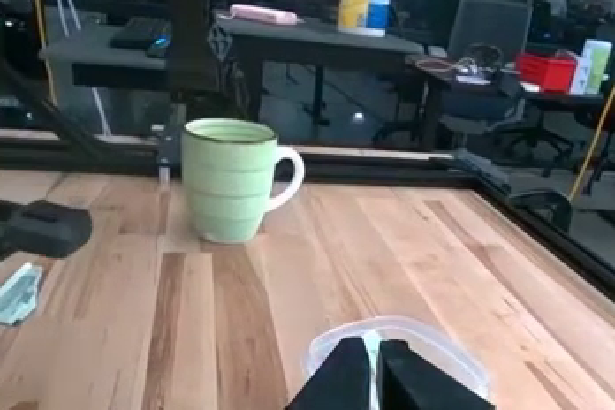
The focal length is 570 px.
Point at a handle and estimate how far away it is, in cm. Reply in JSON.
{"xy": [288, 154], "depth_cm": 56.2}
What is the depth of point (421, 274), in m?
0.540
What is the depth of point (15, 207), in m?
0.316
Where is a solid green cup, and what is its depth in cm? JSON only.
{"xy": [234, 152], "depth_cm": 50.3}
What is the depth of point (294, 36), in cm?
126.3
